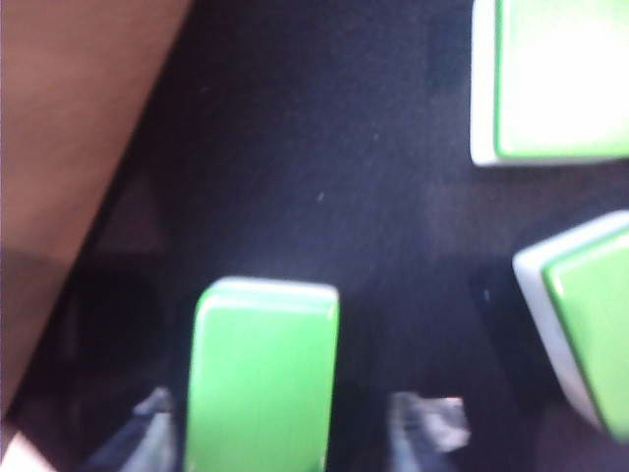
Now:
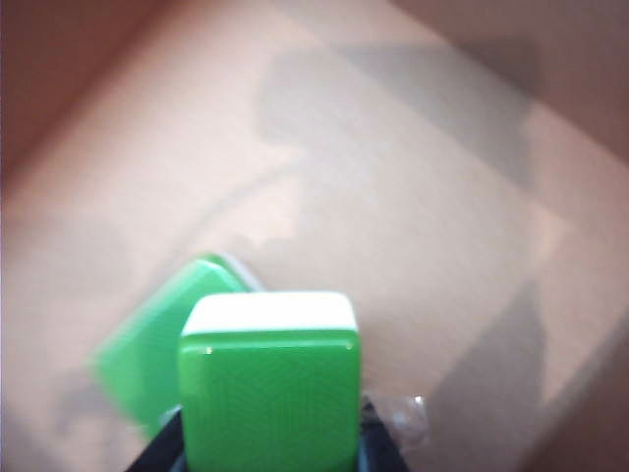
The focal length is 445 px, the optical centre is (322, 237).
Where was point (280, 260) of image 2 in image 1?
out of view
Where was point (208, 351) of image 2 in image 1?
moved
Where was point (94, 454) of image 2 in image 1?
out of view
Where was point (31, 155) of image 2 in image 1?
out of view
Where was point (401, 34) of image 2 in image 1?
out of view
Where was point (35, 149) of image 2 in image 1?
out of view
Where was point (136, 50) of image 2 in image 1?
out of view
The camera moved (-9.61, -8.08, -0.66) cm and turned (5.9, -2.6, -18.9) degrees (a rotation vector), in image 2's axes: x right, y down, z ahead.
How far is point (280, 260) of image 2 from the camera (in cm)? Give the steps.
Match in image 1: out of view, so can't triangulate
Estimated depth ≈ 13.6 cm
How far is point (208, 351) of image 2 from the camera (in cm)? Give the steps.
Match in image 1: it moved, so can't triangulate
Estimated depth ≈ 7.4 cm
